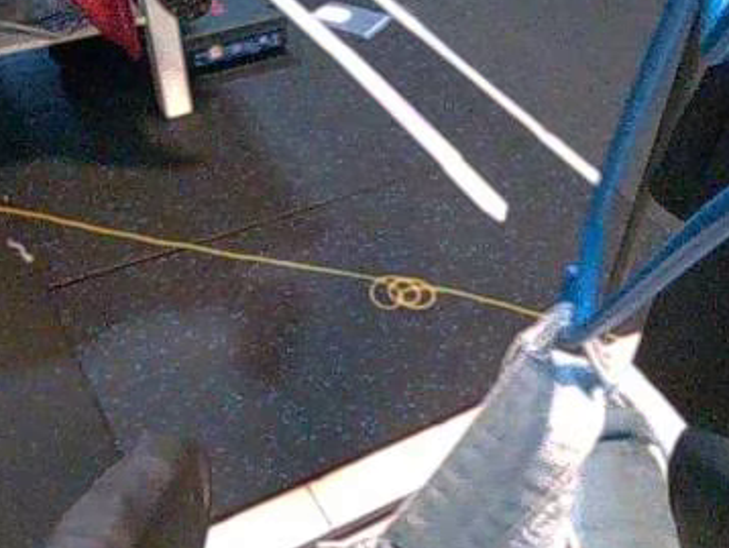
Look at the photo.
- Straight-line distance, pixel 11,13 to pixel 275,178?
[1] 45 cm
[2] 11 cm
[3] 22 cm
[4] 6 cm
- 1
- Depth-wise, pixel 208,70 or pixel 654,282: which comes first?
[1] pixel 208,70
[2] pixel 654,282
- 2
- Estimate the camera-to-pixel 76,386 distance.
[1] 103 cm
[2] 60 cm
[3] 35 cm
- 1
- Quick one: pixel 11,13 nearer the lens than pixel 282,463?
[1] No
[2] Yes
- 1
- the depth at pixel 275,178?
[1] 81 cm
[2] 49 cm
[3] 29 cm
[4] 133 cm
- 4
